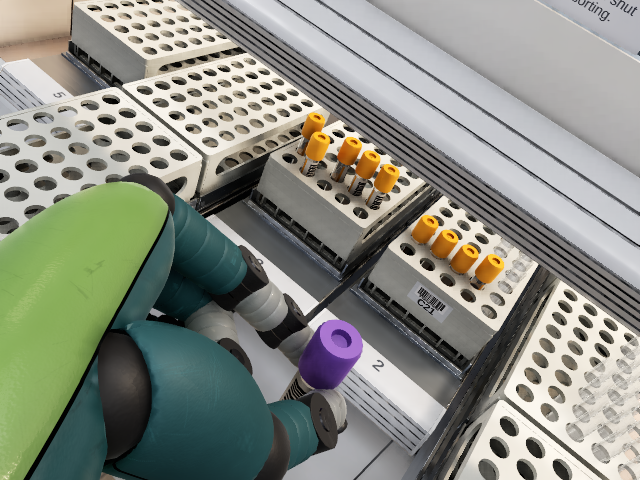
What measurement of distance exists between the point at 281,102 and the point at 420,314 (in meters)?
0.254

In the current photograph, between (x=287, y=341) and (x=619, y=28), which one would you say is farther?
(x=619, y=28)

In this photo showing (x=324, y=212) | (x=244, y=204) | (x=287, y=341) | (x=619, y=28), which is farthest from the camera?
(x=244, y=204)

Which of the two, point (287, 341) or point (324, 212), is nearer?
point (287, 341)

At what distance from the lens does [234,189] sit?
20.49 inches

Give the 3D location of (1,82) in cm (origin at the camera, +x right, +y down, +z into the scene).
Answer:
(-31.5, -15.6, 53.9)

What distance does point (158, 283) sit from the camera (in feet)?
0.383

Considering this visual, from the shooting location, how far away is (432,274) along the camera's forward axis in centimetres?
44.5

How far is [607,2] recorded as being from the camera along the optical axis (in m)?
0.238

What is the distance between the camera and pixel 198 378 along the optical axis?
0.326 feet

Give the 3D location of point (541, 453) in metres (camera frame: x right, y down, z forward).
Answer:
(0.152, 0.146, 0.372)

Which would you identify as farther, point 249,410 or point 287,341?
point 287,341

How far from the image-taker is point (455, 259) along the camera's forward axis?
45.2 cm

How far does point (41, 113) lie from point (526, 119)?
0.351 meters

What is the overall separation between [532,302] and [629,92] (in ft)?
1.051

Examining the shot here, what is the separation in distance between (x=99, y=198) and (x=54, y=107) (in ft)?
1.179

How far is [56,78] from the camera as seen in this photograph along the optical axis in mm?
551

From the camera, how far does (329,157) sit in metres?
0.584

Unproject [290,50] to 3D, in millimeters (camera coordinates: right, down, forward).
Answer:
(-17, -109, 312)

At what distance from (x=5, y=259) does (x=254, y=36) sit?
0.866ft

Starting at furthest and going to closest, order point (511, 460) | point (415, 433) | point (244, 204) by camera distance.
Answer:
point (244, 204)
point (415, 433)
point (511, 460)

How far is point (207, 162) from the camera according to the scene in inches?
17.94

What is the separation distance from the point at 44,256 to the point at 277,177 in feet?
1.287
